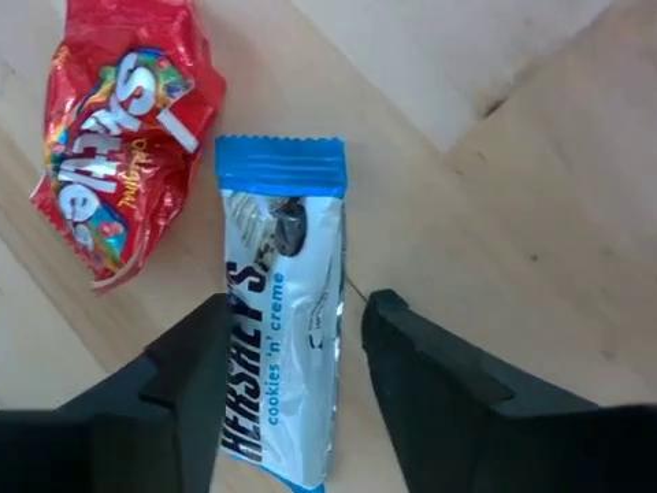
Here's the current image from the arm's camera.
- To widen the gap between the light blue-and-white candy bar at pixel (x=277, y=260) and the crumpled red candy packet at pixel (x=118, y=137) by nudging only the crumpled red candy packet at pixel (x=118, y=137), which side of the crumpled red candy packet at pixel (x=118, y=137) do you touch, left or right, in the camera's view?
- Right.
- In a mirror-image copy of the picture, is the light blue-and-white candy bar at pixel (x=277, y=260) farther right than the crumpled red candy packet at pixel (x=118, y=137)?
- No.
